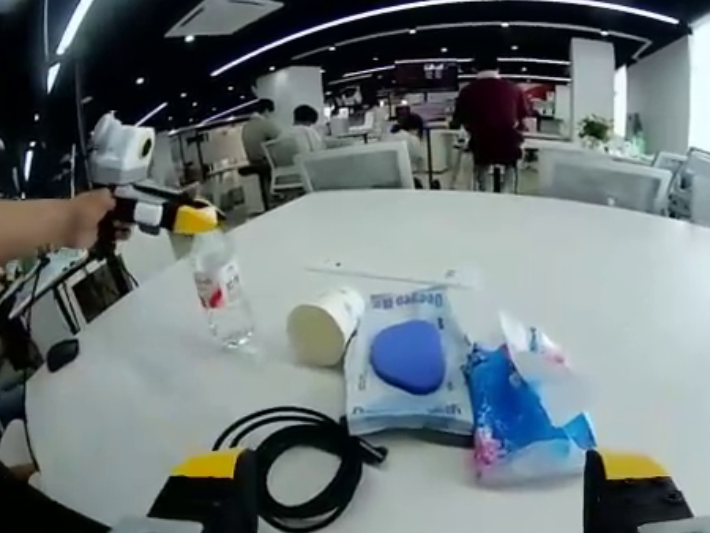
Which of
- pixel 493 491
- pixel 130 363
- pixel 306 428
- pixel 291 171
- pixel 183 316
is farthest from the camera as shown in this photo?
pixel 291 171

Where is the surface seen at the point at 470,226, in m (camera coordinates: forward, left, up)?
(0.713, -0.257, 0.094)

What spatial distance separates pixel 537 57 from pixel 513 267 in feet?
19.403

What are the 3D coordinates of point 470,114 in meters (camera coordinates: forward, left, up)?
(2.318, -0.852, 1.225)

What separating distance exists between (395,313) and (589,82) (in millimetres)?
5755

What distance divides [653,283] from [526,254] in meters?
0.246

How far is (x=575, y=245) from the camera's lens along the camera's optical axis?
55.8cm

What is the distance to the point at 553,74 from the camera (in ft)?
14.117

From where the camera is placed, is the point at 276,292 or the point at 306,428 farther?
the point at 276,292

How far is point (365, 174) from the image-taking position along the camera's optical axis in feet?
4.011

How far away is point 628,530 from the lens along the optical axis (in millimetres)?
44

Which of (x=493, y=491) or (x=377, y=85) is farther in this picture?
(x=377, y=85)

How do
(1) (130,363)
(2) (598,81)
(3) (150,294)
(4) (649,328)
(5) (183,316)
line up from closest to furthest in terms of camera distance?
(4) (649,328) → (1) (130,363) → (5) (183,316) → (3) (150,294) → (2) (598,81)

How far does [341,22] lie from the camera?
4012 mm

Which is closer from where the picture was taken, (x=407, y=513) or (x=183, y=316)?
(x=407, y=513)

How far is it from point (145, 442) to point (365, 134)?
12.864 ft

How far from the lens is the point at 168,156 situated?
4.830 metres

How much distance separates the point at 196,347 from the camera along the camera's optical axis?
0.440 m

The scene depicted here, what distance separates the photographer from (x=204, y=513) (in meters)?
0.062

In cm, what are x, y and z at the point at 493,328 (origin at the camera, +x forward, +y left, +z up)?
(37.4, -16.6, -7.4)

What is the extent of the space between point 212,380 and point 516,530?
36.0 centimetres

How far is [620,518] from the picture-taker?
50mm

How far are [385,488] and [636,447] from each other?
22.2 cm
